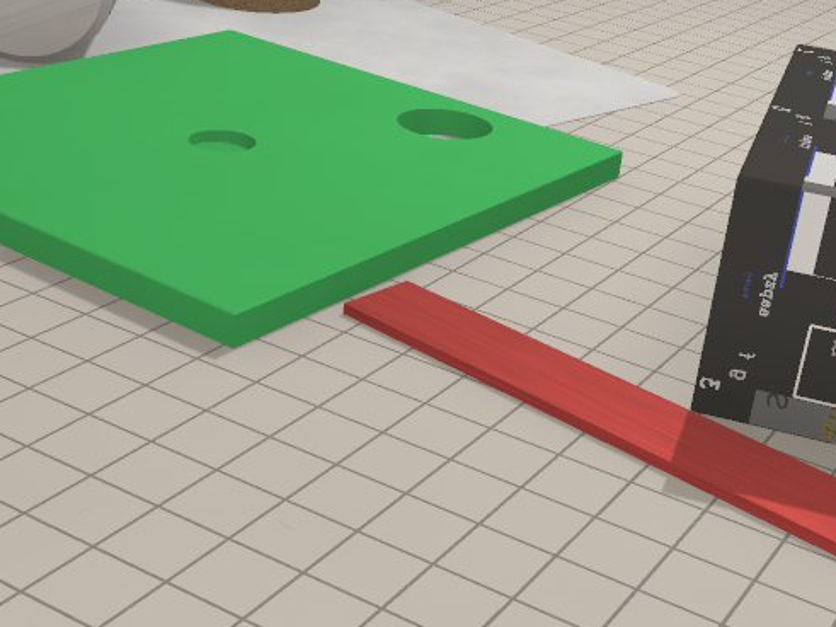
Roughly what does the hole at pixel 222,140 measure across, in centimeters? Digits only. 2.4
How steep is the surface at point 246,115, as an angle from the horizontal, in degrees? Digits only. 0
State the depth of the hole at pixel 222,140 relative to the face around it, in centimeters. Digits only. 0.4
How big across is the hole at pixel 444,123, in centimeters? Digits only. 3.8
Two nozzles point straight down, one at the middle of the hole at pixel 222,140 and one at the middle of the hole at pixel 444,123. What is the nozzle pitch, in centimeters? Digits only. 9.3
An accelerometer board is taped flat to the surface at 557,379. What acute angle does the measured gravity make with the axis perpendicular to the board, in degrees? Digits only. 0
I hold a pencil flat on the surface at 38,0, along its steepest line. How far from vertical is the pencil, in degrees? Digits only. 0
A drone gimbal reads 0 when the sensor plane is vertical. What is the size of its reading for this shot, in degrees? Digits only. 25
